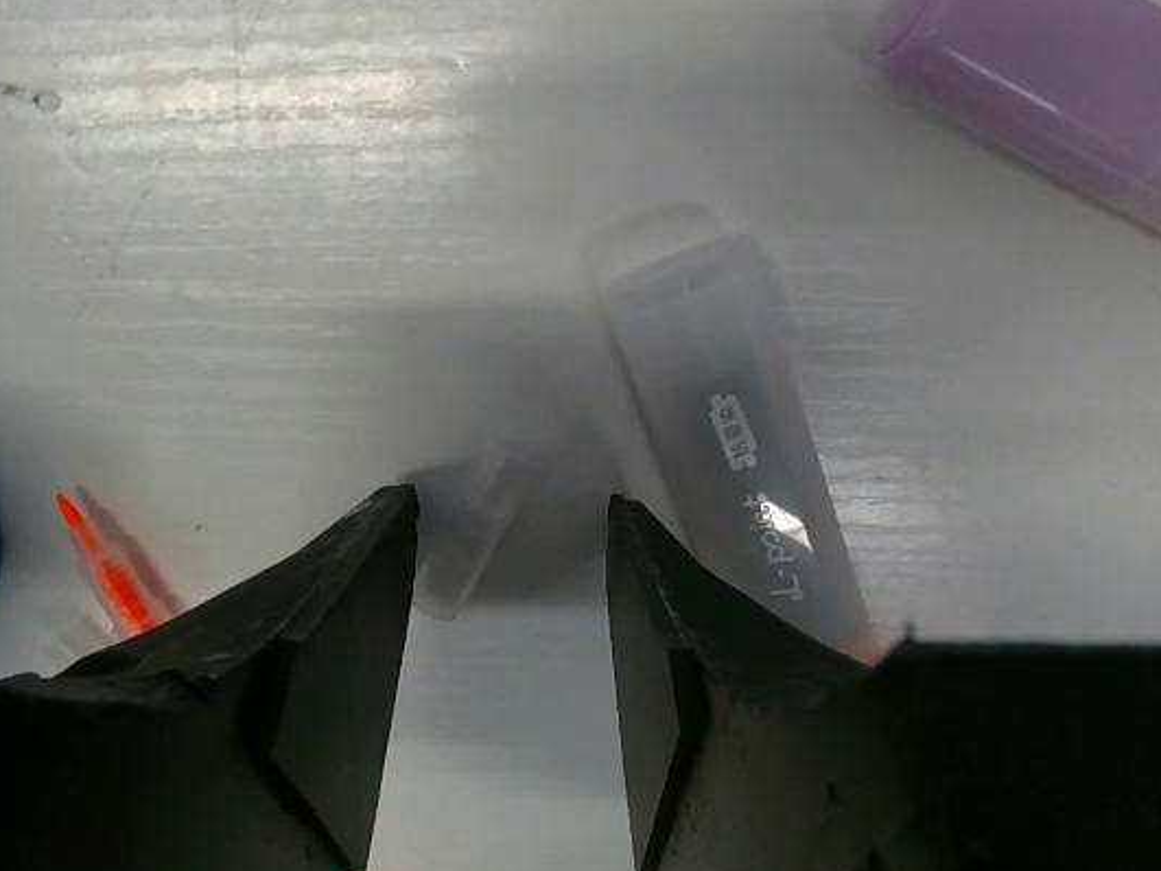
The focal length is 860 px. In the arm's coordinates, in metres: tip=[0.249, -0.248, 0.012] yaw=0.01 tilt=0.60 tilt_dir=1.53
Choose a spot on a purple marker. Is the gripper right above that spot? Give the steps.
Purple marker: at (1004, 31)
Going straight down, the gripper lands at: (505, 509)
Gap right in the picture ~ 0.067 m
Gap up in the picture ~ 0.075 m
Picture right, in the arm's axes = (cos(yaw), sin(yaw)) = (cos(0.01), sin(0.01)) = (1.000, 0.010)
Picture up, in the arm's axes = (-sin(yaw), cos(yaw)) = (-0.010, 1.000)
Move = gap right * picture right + gap up * picture up = 0.067 * (1.000, 0.010) + 0.075 * (-0.010, 1.000) = (0.066, 0.076) m
New position = tip + move = (0.249, -0.248) + (0.066, 0.076) = (0.315, -0.172) m
Length of the move = sqrt(0.066**2 + 0.076**2) = 0.101 m
Lined up (within 0.02 m)? 0.101 >= 0.02, so no
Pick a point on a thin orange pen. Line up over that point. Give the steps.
Thin orange pen: at (114, 578)
Going straight down, the gripper lands at: (505, 509)
Gap right in the picture ~ -0.069 m
Gap up in the picture ~ -0.012 m
Picture right, in the arm's axes = (cos(yaw), sin(yaw)) = (cos(0.01), sin(0.01)) = (1.000, 0.010)
Picture up, in the arm's axes = (-sin(yaw), cos(yaw)) = (-0.010, 1.000)
Move = gap right * picture right + gap up * picture up = -0.069 * (1.000, 0.010) + (-0.012) * (-0.010, 1.000) = (-0.069, -0.013) m
New position = tip + move = (0.249, -0.248) + (-0.069, -0.013) = (0.180, -0.261) m
Length of the move = sqrt((-0.069)**2 + (-0.013)**2) = 0.070 m
Already lined up (within 0.02 m)? 0.070 >= 0.02, so no
